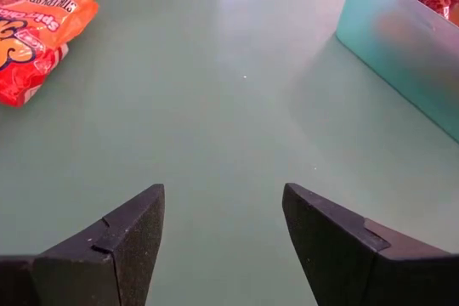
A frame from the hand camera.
Question: Which way should the teal bin seen at (411,45) slide to reach the farther side edge of the photo, right or left?
Answer: Left.

Question: If you ran np.flipud on the photo, which side would the teal bin seen at (411,45) appear on, left or right?
Answer: Right.

Question: Is the strip of image to the left of the orange-red Maruchan noodle packet seen at (3,37) narrower than the strip to its right?
Answer: Yes.

